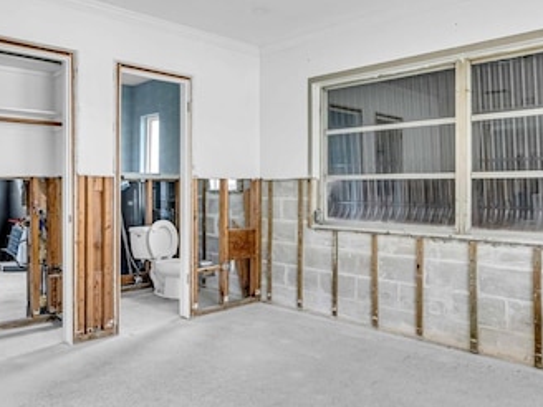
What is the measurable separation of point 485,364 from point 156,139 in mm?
5502

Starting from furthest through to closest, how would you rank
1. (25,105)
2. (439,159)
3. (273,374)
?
(25,105) → (439,159) → (273,374)

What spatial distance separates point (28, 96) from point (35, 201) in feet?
3.39

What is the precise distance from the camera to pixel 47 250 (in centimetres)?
495

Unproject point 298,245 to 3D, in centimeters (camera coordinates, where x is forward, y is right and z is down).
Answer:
(515, 30, 43)

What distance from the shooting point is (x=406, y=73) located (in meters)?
4.32

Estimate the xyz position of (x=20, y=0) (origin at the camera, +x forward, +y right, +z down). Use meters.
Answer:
(3.86, -1.91, -1.56)

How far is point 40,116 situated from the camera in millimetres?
4958

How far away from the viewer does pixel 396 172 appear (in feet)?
14.6

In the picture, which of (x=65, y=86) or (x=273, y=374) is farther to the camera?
(x=65, y=86)

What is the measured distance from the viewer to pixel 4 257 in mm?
8352

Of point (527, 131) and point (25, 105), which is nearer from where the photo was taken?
point (527, 131)

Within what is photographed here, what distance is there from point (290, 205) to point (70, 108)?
90.2 inches

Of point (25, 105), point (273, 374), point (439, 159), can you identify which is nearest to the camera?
point (273, 374)

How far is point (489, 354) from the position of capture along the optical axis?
3.72 metres

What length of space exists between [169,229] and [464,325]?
147 inches

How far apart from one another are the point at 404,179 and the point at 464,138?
67cm

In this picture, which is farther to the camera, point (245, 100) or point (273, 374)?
point (245, 100)

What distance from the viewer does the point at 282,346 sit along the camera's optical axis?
4.02 meters

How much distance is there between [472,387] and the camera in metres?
3.14

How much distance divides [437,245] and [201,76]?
9.35 ft

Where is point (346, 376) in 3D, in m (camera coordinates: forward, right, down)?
(3.37, 0.52, 1.17)

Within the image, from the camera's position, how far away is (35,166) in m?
4.87
